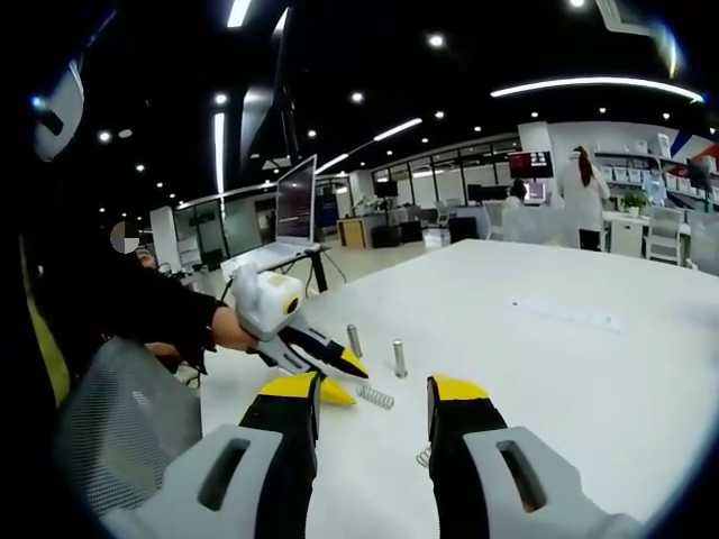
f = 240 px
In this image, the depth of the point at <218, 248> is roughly 16.8 feet.
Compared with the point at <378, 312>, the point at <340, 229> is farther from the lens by 16.7 feet.
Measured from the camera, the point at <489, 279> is 1.9 feet away.
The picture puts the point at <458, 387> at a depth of 0.3 feet.
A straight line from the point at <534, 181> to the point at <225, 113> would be 13.8 feet long.
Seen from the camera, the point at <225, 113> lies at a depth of 7.2 feet.
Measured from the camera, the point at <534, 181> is 8.0 feet away.
